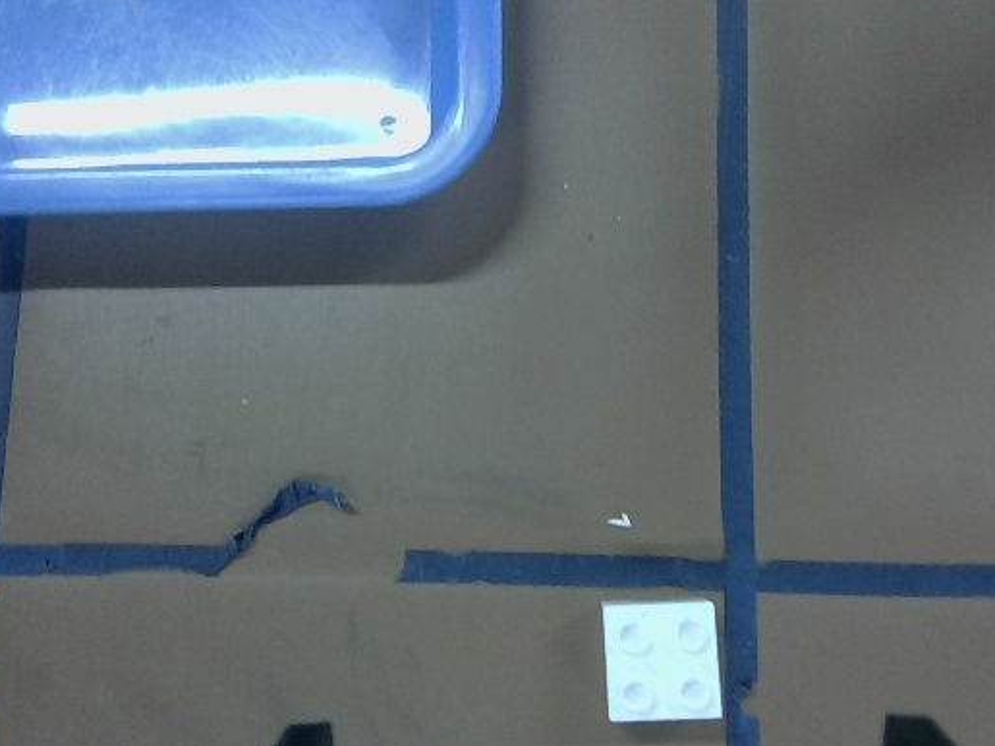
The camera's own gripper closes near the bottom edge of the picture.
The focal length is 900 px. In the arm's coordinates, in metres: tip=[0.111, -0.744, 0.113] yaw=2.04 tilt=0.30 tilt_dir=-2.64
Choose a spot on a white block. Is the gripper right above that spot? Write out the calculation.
White block: pixel (659, 644)
Going straight down, the gripper lands at: (584, 680)
Gap right in the picture ≈ 0.020 m
Gap up in the picture ≈ 0.011 m
Picture right, in the arm's axes = (cos(yaw), sin(yaw)) = (cos(2.04), sin(2.04)) = (-0.452, 0.892)
Picture up, in the arm's axes = (-sin(yaw), cos(yaw)) = (-0.892, -0.452)
Move = gap right · picture right + gap up · picture up = 0.020 · (-0.452, 0.892) + 0.011 · (-0.892, -0.452) = (-0.019, 0.013) m
Goal = tip + move = (0.111, -0.744) + (-0.019, 0.013) = (0.092, -0.731) m
Distance to move = √((-0.019)² + 0.013²) = 0.023 m
Lined up (within 0.02 m)? 0.023 ≥ 0.02, so no
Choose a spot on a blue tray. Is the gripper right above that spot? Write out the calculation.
Blue tray: pixel (89, 80)
Going straight down, the gripper lands at: (584, 680)
Gap right in the picture ≈ -0.162 m
Gap up in the picture ≈ 0.200 m
Picture right, in the arm's axes = (cos(yaw), sin(yaw)) = (cos(2.04), sin(2.04)) = (-0.452, 0.892)
Picture up, in the arm's axes = (-sin(yaw), cos(yaw)) = (-0.892, -0.452)
Move = gap right · picture right + gap up · picture up = -0.162 · (-0.452, 0.892) + 0.200 · (-0.892, -0.452) = (-0.105, -0.235) m
Goal = tip + move = (0.111, -0.744) + (-0.105, -0.235) = (0.006, -0.979) m
Distance to move = √((-0.105)² + (-0.235)²) = 0.257 m
Lined up (within 0.02 m)? 0.257 ≥ 0.02, so no
